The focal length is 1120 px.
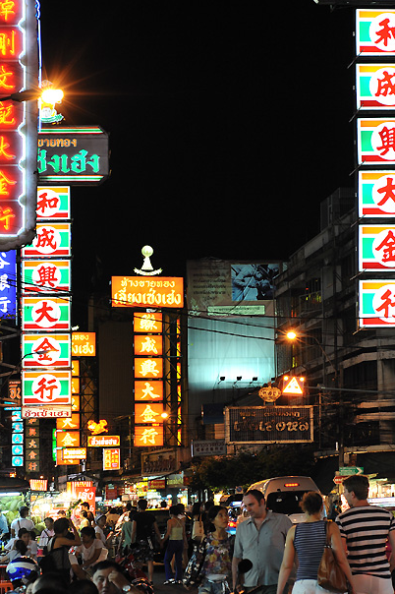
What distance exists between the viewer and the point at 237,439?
58.5 metres

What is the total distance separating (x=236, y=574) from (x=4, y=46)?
37.1 ft

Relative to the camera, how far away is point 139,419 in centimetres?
6278

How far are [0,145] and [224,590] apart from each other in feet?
30.0

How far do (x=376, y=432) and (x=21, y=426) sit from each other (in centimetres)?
2350

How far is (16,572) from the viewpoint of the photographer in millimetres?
16774

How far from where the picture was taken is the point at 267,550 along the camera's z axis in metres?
12.5

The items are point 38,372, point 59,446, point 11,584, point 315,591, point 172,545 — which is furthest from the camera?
point 59,446

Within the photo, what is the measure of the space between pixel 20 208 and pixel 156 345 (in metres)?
50.4

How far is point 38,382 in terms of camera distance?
38255mm

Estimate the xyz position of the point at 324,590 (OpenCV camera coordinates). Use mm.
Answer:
(1177, 2715, 10420)

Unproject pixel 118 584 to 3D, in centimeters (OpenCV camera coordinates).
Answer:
(-72, 261, 1017)

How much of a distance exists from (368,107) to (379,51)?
1.76m

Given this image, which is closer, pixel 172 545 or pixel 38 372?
pixel 172 545

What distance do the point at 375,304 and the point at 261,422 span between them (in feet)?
95.8

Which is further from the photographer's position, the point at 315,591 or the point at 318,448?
the point at 318,448

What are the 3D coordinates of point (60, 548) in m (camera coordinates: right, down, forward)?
(-1.82, 3.33, 14.86)

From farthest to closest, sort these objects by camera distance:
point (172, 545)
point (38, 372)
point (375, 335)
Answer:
point (38, 372)
point (375, 335)
point (172, 545)

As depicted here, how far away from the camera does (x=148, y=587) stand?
1397 cm

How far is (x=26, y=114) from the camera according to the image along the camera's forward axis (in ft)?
63.4

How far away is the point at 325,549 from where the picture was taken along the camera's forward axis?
34.0 feet

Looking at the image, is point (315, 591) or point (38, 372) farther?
point (38, 372)

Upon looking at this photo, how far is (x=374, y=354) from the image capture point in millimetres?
75451
